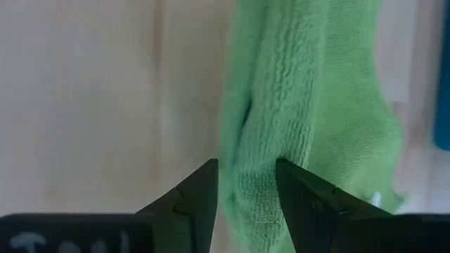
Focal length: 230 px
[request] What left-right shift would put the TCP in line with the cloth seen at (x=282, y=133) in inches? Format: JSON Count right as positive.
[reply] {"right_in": 0.6}
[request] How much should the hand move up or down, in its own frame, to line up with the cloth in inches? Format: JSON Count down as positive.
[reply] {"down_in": -0.7}
